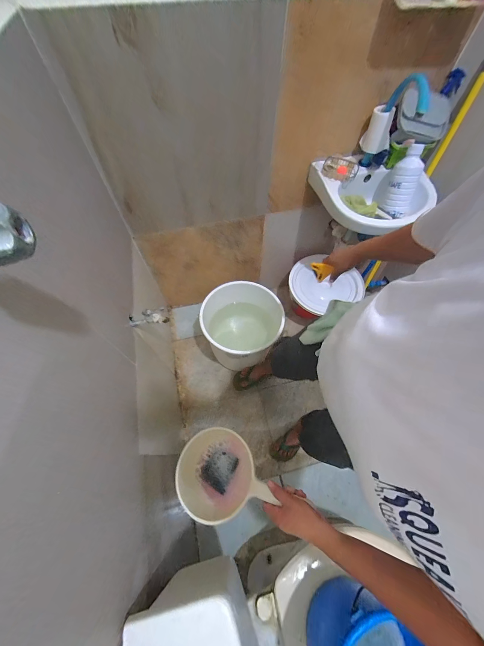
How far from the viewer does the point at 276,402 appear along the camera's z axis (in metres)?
1.243

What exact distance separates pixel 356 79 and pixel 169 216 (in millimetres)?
800

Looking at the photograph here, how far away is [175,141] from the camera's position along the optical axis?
82.8 centimetres

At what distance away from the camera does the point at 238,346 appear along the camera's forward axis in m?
1.401

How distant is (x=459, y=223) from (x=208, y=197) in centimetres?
96.6

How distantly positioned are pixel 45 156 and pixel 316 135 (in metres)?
1.040

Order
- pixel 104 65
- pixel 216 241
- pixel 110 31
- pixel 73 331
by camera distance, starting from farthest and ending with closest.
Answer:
pixel 216 241 > pixel 104 65 > pixel 110 31 > pixel 73 331

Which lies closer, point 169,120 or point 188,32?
point 188,32

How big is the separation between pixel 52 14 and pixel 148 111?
0.825 ft

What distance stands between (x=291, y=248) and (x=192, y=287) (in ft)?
1.966

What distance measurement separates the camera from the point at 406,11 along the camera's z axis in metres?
0.587

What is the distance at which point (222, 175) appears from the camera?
0.962 metres

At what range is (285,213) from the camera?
3.713 ft

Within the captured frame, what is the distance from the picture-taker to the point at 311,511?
1.361ft

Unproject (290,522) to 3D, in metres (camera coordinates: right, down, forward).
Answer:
(0.085, 0.352, 0.423)

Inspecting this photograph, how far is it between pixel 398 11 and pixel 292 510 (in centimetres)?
113.0

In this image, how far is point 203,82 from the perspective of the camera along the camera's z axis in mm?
721

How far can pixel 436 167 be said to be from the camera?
0.878 meters

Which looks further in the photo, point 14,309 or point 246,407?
point 246,407

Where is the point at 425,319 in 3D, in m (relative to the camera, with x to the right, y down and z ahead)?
(0.138, -0.003, 0.181)

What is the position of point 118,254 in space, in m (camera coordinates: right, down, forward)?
(-0.544, -0.303, 1.051)

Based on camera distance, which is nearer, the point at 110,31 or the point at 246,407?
the point at 110,31

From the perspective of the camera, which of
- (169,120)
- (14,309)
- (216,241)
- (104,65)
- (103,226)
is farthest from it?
(216,241)
